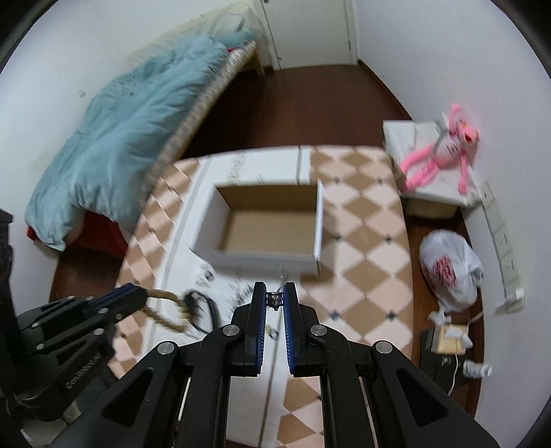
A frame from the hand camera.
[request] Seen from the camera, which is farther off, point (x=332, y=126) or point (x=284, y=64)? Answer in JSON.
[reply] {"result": "point (x=284, y=64)"}
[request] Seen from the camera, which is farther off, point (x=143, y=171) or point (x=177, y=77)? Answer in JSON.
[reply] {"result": "point (x=177, y=77)"}
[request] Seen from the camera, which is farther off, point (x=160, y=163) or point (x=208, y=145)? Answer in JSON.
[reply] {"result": "point (x=208, y=145)"}
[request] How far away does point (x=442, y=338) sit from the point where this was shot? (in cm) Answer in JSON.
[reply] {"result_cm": 45.1}
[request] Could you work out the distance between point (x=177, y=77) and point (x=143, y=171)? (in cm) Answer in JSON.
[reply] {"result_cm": 56.2}
